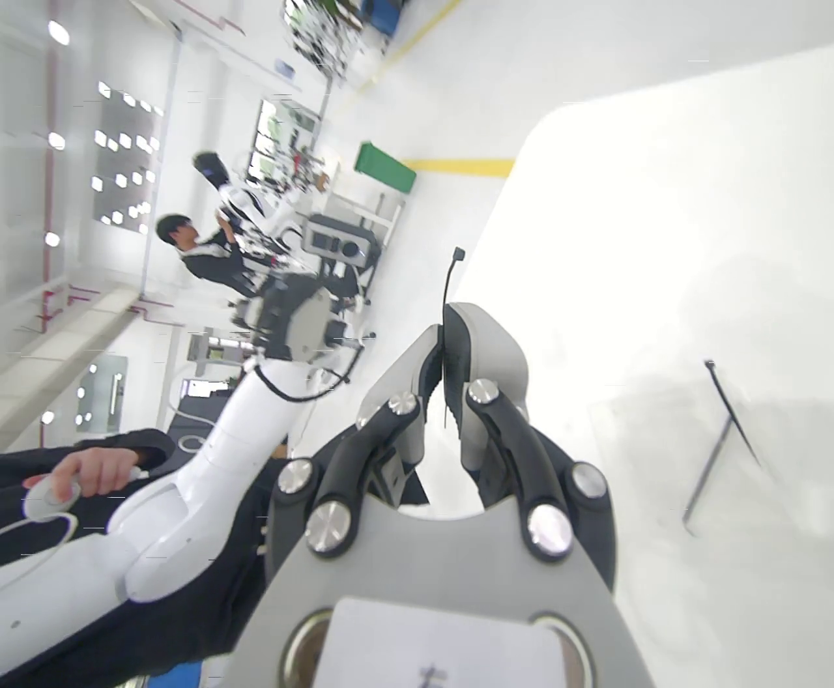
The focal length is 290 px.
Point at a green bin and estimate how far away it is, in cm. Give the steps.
Location: (372, 161)
Opposite edges: (358, 154), (414, 180)
Size in the image = sqrt((414 - 358)**2 + (180 - 154)**2) = 62 px
Real size ~ 47.8 cm
Depth = focal length * real size / size in the image = 290 * 47.8 / 62 = 223.6 cm
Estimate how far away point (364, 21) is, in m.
4.000
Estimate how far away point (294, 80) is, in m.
5.916
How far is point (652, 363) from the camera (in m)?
0.249
